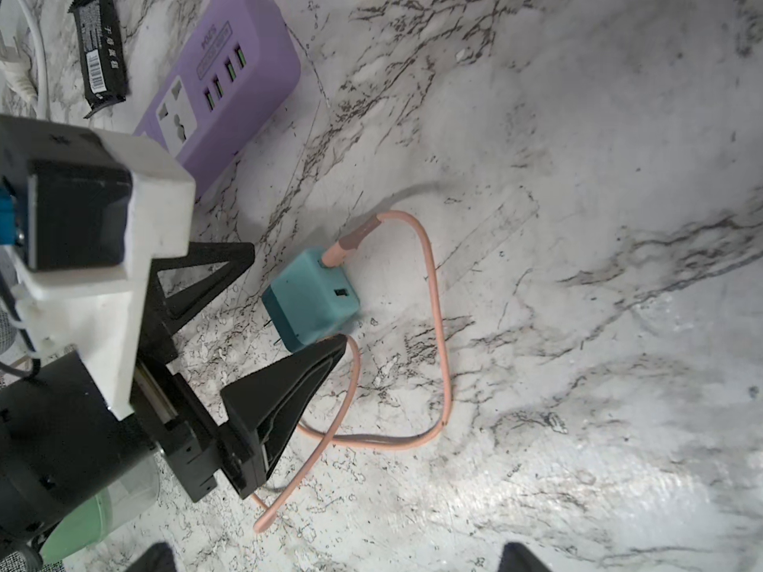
**Question:** If the charger at <312, 302> were shoved straight away from the cordless meat grinder at <80, 529>, which way would it slide in the camera's view, left or right?
**Answer:** right

**Question:** Which statement about distance from the camera is false: the charger at <312, 302> is nearer or the cordless meat grinder at <80, 529> is nearer?
**Answer:** the cordless meat grinder is nearer

**Question:** Tap the charger at <312, 302> on its left side, camera view. Does the charger at <312, 302> end up farther or closer, relative to the cordless meat grinder at <80, 529>?
**Answer:** farther

**Question:** A helper must lay a rope straight from the camera to one object. Which requires the shortest rope, the charger at <312, 302> or the cordless meat grinder at <80, 529>?
**Answer:** the charger

